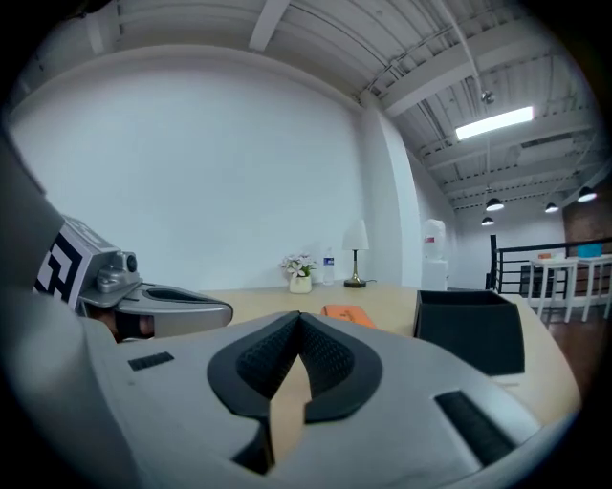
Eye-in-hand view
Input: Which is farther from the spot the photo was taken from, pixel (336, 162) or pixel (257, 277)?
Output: pixel (336, 162)
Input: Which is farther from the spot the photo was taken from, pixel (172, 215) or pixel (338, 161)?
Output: pixel (338, 161)
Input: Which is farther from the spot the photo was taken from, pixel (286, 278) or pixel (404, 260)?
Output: pixel (404, 260)
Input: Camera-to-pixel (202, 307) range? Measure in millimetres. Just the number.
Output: 105
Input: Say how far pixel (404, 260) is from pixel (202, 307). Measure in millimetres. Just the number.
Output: 1242
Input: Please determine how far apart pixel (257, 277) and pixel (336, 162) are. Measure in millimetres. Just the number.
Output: 1000
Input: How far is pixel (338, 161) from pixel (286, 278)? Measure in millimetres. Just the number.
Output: 961
